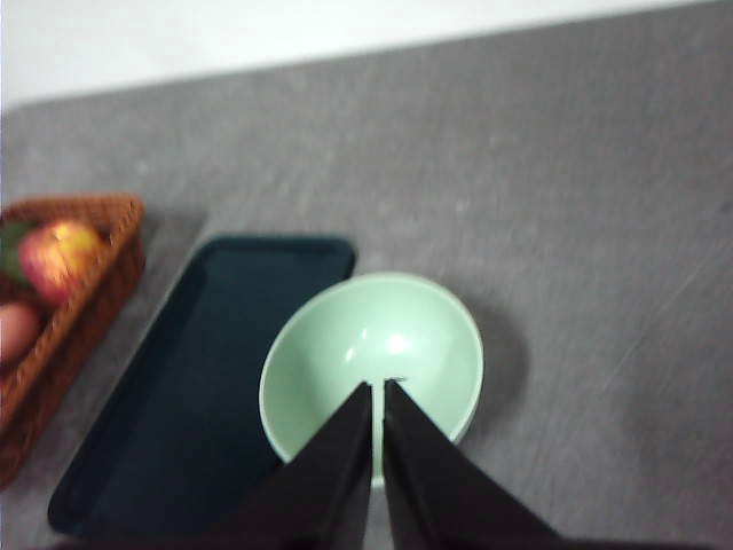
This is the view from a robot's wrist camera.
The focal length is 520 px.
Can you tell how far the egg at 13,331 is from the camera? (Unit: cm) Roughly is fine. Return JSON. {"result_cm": 44}
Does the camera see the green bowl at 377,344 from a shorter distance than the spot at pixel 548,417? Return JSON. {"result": false}
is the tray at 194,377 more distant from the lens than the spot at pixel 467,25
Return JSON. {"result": false}
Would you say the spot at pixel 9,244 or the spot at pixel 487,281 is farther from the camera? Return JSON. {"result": "spot at pixel 9,244"}
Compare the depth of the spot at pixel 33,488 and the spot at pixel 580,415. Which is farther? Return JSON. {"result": "spot at pixel 33,488"}
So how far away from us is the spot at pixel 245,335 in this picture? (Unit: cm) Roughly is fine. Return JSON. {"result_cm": 42}
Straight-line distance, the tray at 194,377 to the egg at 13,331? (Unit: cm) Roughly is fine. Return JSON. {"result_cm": 18}
